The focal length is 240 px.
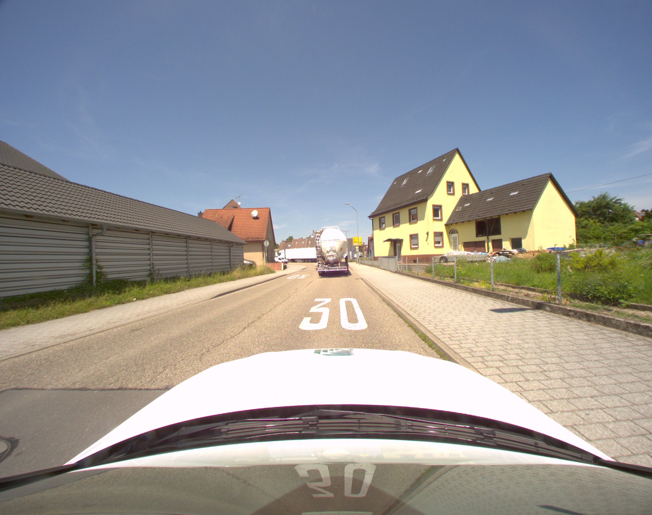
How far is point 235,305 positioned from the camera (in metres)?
8.12

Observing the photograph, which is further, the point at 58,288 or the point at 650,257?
the point at 58,288

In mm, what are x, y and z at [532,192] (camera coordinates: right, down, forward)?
(16188, -5012, 19515)

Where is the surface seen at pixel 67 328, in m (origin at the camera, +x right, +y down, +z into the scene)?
(-5.85, 1.59, 5.42)

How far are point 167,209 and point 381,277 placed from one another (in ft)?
49.9

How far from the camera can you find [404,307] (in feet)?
20.9

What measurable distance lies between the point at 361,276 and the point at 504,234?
1333 centimetres

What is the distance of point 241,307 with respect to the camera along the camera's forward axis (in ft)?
25.2

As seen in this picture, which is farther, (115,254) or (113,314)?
(115,254)

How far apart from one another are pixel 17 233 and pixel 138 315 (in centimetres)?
424

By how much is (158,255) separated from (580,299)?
16110mm

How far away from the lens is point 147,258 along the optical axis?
37.8ft

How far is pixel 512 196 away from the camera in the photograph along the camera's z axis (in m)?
20.9

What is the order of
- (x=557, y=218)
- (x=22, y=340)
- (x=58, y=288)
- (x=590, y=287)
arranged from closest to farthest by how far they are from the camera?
(x=22, y=340) < (x=590, y=287) < (x=58, y=288) < (x=557, y=218)

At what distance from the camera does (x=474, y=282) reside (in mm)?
9081

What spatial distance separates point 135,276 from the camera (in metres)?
10.7

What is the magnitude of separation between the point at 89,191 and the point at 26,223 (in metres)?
5.08

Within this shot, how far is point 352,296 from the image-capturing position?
935 centimetres

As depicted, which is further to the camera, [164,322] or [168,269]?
[168,269]

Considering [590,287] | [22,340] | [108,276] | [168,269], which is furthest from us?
[168,269]

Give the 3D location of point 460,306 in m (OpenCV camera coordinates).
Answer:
(3.25, 1.24, 6.11)

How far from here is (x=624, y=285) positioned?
17.4 feet

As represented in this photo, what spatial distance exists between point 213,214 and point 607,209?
67508 millimetres
